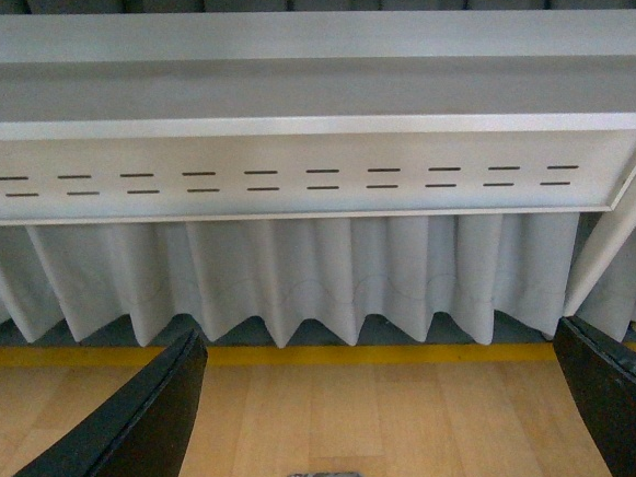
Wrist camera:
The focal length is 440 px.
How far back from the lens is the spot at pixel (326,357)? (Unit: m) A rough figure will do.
roughly 0.81 m
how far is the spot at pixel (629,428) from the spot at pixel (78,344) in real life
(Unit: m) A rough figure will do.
roughly 0.94 m
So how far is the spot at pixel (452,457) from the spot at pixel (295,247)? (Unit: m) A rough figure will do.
roughly 0.42 m
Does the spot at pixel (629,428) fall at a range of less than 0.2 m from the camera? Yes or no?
yes
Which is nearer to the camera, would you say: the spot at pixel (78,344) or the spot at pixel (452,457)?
the spot at pixel (452,457)
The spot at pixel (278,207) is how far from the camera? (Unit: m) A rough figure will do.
roughly 0.70 m
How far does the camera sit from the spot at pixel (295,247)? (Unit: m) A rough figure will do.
roughly 0.78 m
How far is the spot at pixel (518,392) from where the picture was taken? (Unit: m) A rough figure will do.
roughly 0.74 m
